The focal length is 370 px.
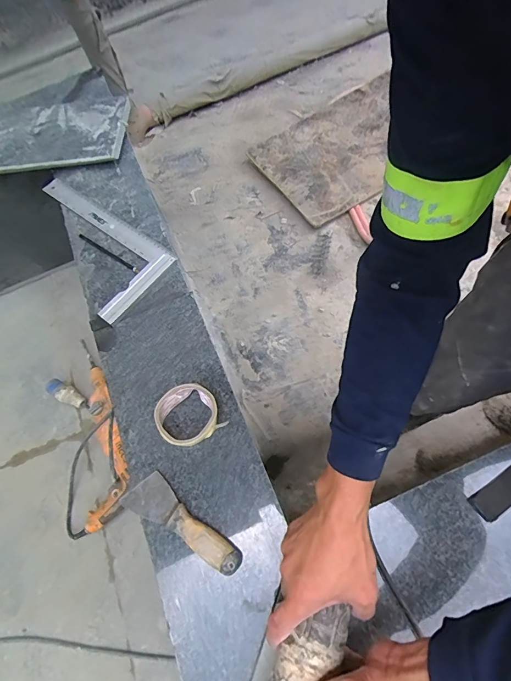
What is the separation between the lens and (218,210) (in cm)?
153.7

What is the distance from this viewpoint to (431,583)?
0.430m

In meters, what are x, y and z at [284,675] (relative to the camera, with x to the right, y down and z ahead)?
(0.028, 0.320, 0.354)

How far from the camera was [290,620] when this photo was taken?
0.364 m

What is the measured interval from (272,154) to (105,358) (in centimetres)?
128.5

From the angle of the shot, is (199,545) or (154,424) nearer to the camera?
(199,545)

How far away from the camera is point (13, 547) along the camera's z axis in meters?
0.914

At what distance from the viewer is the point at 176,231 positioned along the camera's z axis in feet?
4.974

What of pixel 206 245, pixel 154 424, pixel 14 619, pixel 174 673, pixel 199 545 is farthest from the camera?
pixel 206 245

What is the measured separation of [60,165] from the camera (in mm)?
802

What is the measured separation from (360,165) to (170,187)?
81.3cm

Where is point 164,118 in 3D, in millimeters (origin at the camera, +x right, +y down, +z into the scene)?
(-450, -1093, 1821)

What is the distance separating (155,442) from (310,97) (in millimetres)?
1840

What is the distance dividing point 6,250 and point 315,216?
1.029m

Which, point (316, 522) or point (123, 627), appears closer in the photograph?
point (316, 522)

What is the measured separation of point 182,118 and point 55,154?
4.128 feet

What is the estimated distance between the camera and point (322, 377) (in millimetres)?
1148

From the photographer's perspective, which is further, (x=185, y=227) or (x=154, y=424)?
(x=185, y=227)

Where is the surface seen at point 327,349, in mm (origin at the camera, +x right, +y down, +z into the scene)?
(229, 29, 1182)

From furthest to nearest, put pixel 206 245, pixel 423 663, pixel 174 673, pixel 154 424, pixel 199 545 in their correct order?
1. pixel 206 245
2. pixel 174 673
3. pixel 154 424
4. pixel 199 545
5. pixel 423 663

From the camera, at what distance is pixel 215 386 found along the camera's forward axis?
0.558m

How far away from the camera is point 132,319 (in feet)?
2.059

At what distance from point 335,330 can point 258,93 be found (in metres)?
1.340
